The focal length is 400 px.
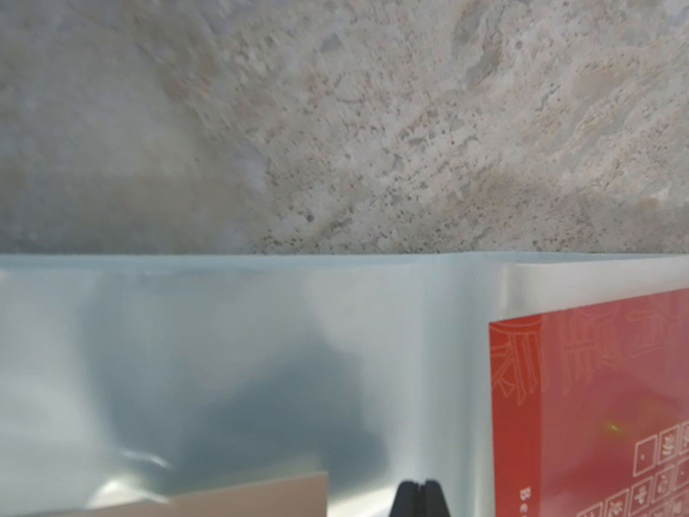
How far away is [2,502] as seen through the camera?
0.083 metres

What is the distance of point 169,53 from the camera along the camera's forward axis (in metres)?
0.105

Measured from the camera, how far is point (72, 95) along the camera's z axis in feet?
0.334

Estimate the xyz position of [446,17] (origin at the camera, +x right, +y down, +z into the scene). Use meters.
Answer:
(0.031, -0.067, 0.117)

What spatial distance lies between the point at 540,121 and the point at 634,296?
63 millimetres

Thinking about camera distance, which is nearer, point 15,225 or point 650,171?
point 15,225

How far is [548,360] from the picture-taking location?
10.6 cm

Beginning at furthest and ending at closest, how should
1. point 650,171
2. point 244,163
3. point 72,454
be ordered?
1. point 650,171
2. point 244,163
3. point 72,454

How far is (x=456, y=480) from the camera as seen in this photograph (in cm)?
10.5

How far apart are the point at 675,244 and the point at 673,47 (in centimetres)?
7.3

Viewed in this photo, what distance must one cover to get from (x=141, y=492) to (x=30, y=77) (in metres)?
0.084

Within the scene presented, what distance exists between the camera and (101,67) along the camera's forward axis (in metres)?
0.102

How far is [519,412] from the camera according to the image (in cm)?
10.4

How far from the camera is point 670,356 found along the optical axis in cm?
12.5

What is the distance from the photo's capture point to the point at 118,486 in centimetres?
8.8

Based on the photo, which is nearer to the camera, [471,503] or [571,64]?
[471,503]

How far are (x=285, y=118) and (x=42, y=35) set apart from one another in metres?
0.050

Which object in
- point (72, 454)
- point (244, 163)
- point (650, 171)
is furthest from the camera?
point (650, 171)

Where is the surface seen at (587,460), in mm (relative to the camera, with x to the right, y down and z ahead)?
(76, 60, 113)

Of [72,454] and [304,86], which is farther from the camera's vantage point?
[304,86]

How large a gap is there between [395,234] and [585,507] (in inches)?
3.97

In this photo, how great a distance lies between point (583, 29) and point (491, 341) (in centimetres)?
10.8

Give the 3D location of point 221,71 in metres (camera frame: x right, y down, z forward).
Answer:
(-0.029, -0.043, 0.107)
